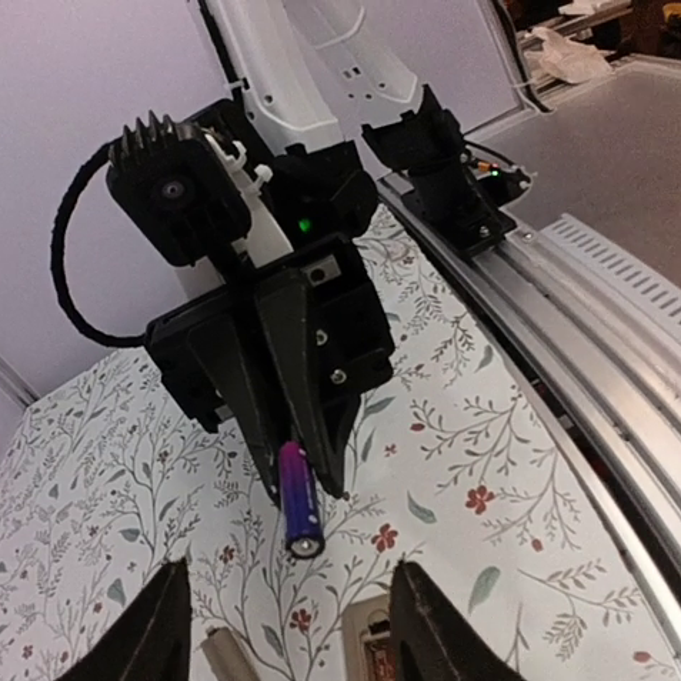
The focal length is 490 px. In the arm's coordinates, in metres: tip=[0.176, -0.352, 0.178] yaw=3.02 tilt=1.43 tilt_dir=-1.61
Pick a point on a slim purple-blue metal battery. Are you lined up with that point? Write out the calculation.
Slim purple-blue metal battery: at (297, 481)
Spot straight below the gripper: below the image
Offset right in the image ≈ -0.005 m
Offset up in the image ≈ 0.039 m
Image right, in the arm's axes = (cos(yaw), sin(yaw)) = (cos(3.02), sin(3.02)) = (-0.993, 0.121)
Image up, in the arm's axes = (-sin(yaw), cos(yaw)) = (-0.121, -0.993)
Move = offset right × image right + offset up × image up = -0.005 × (-0.993, 0.121) + 0.039 × (-0.121, -0.993) = (0.000, -0.039) m
New position = tip + move = (0.176, -0.352) + (0.000, -0.039) = (0.176, -0.391) m
Distance to move = √(0.000² + (-0.039)²) = 0.039 m
Lined up (within 0.02 m)? 0.039 ≥ 0.02, so no
